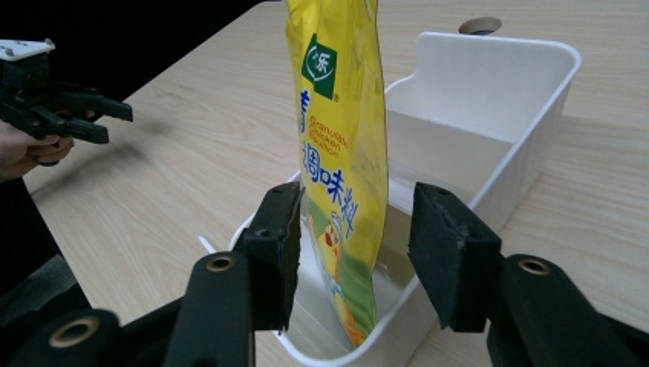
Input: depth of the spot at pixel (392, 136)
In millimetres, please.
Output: 281 millimetres.
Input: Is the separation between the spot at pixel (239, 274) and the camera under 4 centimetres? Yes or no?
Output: No.
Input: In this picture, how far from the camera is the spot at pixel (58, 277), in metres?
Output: 1.386 metres.
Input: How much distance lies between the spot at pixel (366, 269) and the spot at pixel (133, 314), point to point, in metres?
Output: 0.265 metres.
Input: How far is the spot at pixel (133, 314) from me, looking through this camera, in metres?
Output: 0.292 metres.
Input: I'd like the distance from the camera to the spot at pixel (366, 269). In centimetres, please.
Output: 12.1 centimetres.
